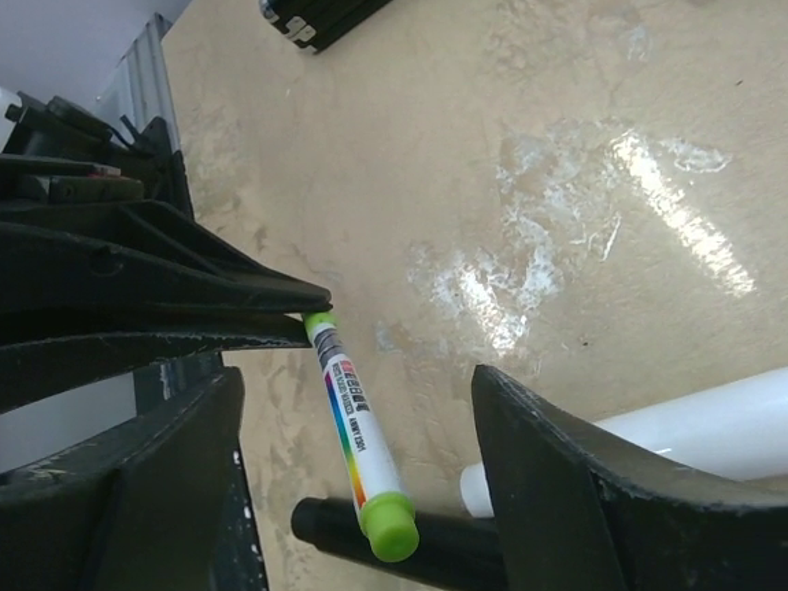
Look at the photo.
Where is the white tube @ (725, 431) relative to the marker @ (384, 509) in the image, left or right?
right
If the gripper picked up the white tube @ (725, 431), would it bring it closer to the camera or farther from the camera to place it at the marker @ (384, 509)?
closer
